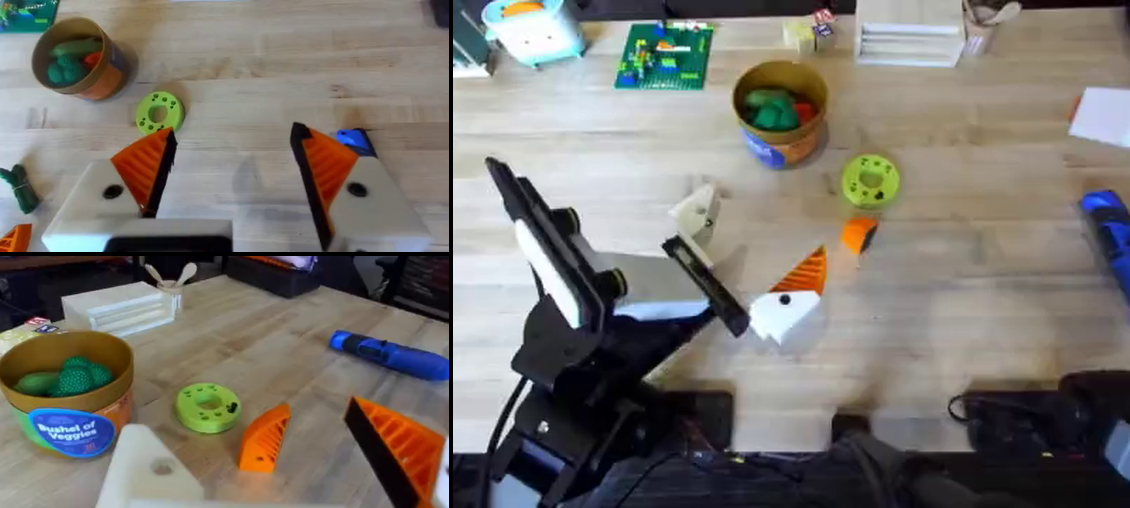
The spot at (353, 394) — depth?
0.520 meters
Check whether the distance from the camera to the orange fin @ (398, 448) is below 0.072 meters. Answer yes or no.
No
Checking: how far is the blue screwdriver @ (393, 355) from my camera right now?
0.581 meters
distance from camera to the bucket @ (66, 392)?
0.291 meters
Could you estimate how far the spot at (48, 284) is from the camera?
2.648 meters
